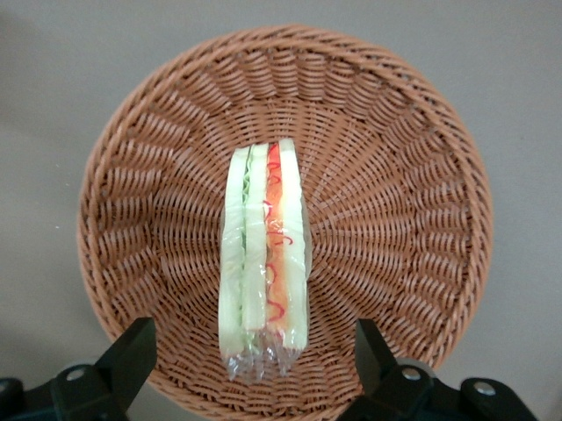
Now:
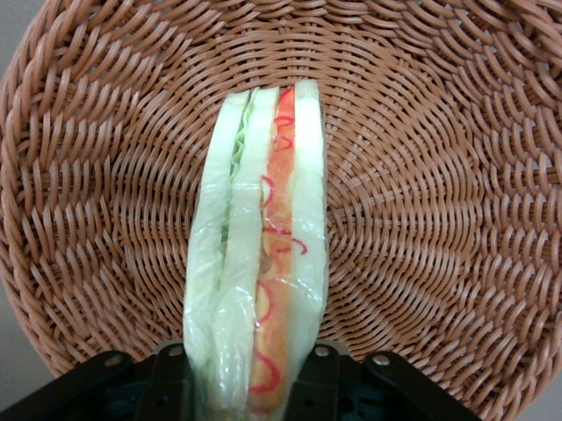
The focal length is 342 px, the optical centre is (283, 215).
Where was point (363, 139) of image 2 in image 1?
[327, 175]
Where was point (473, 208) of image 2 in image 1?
[408, 220]
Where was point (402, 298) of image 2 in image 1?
[363, 287]
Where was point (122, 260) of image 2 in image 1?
[159, 268]
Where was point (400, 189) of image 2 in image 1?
[355, 209]
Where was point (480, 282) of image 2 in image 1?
[418, 273]
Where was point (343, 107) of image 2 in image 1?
[312, 155]
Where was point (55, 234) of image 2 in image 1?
[117, 248]
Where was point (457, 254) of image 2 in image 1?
[399, 253]
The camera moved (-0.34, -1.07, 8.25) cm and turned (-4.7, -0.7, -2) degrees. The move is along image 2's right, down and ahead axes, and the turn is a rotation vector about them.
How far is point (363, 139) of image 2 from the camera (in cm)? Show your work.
Same point in image 1: (327, 175)
Lens distortion: small
With the camera's turn undone = (327, 175) rotated by (4.7, 0.7, 2) degrees = (334, 148)
Shift in x = 334 - 363 = -29 px
Pixels from centre = 334 - 283 = 51 px
Depth = (focal length · move right - pixels from centre · move ahead) / shift = (342 · (-0.34) - 51 · 8.25) / (-29) = (-116.28 - 420.75) / (-29) = -537.03 / (-29) = 18.5 cm
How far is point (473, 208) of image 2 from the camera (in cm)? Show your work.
Same point in image 1: (408, 220)
Lens distortion: small
With the camera's turn undone = (408, 220) rotated by (4.7, 0.7, 2) degrees = (413, 196)
Shift in x = 413 - 473 = -60 px
Pixels from centre = 413 - 283 = 130 px
Depth = (focal length · move right - pixels from centre · move ahead) / shift = (342 · (-0.34) - 130 · 8.25) / (-60) = (-116.28 - 1072.5) / (-60) = -1188.78 / (-60) = 19.8 cm
